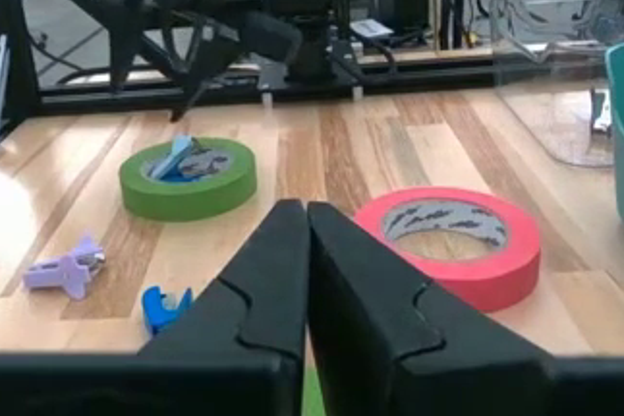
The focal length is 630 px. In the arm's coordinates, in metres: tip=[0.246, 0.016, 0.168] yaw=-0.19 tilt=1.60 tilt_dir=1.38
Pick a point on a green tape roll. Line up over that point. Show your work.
Green tape roll: at (165, 202)
Going straight down, the gripper lands: below the image
Offset right in the image ~ -0.094 m
Offset up in the image ~ 0.360 m
Image right, in the arm's axes = (cos(yaw), sin(yaw)) = (cos(-0.19), sin(-0.19)) = (0.982, -0.189)
Image up, in the arm's axes = (-sin(yaw), cos(yaw)) = (0.189, 0.982)
Move = offset right * image right + offset up * image up = -0.094 * (0.982, -0.189) + 0.360 * (0.189, 0.982) = (-0.024, 0.371) m
New position = tip + move = (0.246, 0.016) + (-0.024, 0.371) = (0.222, 0.387) m
Distance to move = sqrt((-0.024)**2 + 0.371**2) = 0.372 m
Lined up to begin with (within 0.02 m)? 0.372 >= 0.02, so no
